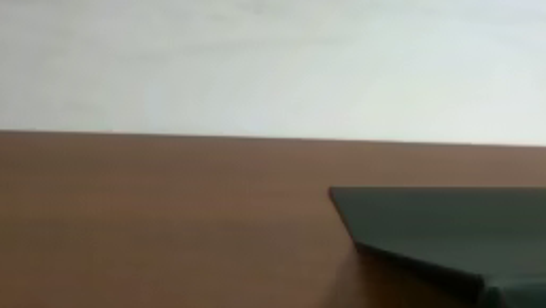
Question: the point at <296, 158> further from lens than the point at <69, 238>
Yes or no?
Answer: Yes

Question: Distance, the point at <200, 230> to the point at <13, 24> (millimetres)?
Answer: Around 246 mm

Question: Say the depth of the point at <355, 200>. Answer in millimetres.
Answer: Around 551 mm

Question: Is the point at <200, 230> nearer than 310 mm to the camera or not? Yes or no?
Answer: No

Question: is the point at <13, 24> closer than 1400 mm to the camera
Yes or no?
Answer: Yes

